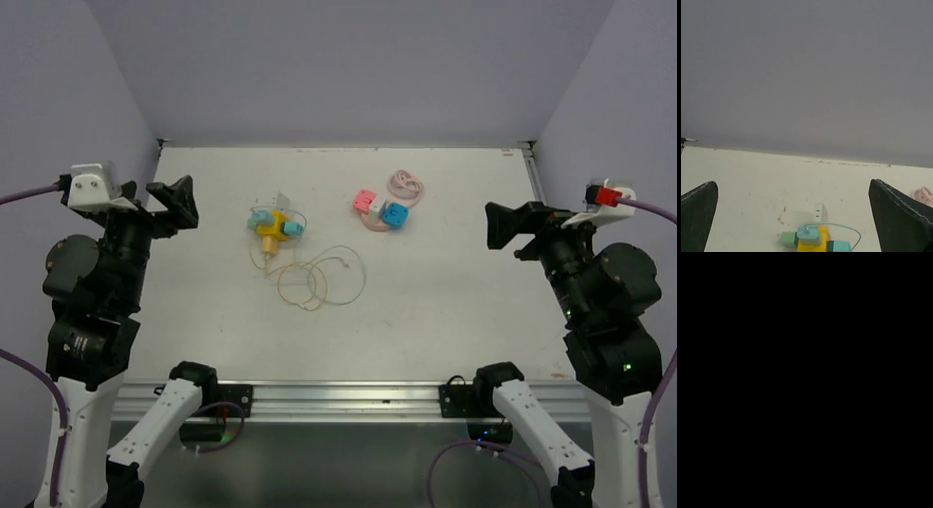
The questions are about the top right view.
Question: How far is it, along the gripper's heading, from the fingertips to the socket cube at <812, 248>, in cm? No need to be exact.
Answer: 11 centimetres along the approach axis.

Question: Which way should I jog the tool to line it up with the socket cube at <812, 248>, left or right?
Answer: For the socket cube at <812, 248>, it's right.

